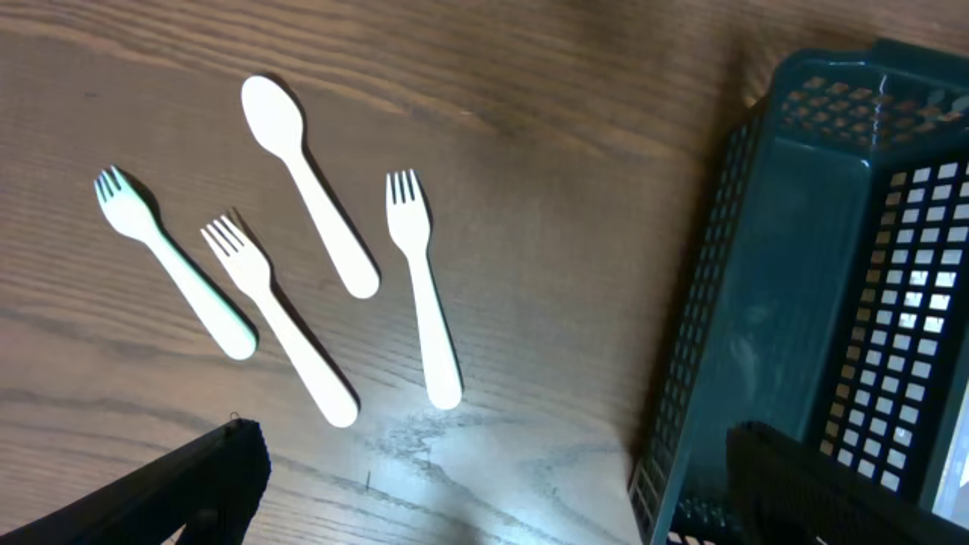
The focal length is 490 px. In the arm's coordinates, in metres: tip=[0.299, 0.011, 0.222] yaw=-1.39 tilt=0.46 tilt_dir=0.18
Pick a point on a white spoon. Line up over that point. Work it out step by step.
White spoon: at (274, 115)
Spot straight below the gripper: (487, 326)
Offset right in the image ≈ -0.141 m
Offset up in the image ≈ 0.139 m
Image right, in the arm's axes = (cos(yaw), sin(yaw)) = (cos(-1.39), sin(-1.39)) = (0.180, -0.984)
Image up, in the arm's axes = (-sin(yaw), cos(yaw)) = (0.984, 0.180)
Move = offset right × image right + offset up × image up = -0.141 × (0.180, -0.984) + 0.139 × (0.984, 0.180) = (0.111, 0.164) m
New position = tip + move = (0.299, 0.011) + (0.111, 0.164) = (0.410, 0.175) m
Length of the move = √(0.111² + 0.164²) = 0.198 m
Lined up already (within 0.02 m)? 0.198 ≥ 0.02, so no
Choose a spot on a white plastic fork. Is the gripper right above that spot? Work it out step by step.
White plastic fork: at (244, 259)
Spot straight below the gripper: (487, 326)
Offset right in the image ≈ -0.163 m
Offset up in the image ≈ 0.043 m
Image right, in the arm's axes = (cos(yaw), sin(yaw)) = (cos(-1.39), sin(-1.39)) = (0.180, -0.984)
Image up, in the arm's axes = (-sin(yaw), cos(yaw)) = (0.984, 0.180)
Move = offset right × image right + offset up × image up = -0.163 × (0.180, -0.984) + 0.043 × (0.984, 0.180) = (0.013, 0.168) m
New position = tip + move = (0.299, 0.011) + (0.013, 0.168) = (0.312, 0.179) m
Length of the move = √(0.013² + 0.168²) = 0.169 m
Lined up (within 0.02 m)? 0.169 ≥ 0.02, so no
